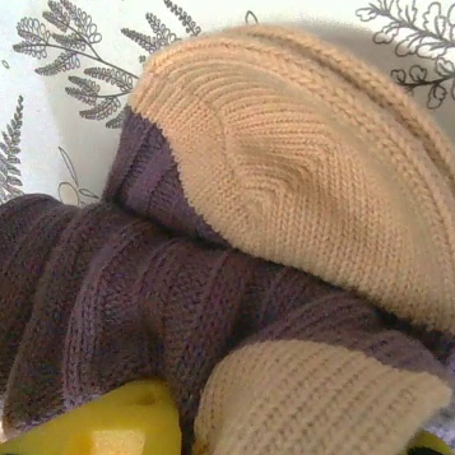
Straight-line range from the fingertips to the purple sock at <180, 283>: 1 inch.
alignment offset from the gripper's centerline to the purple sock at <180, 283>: You'd move 0.6 cm to the left and 2.1 cm up.
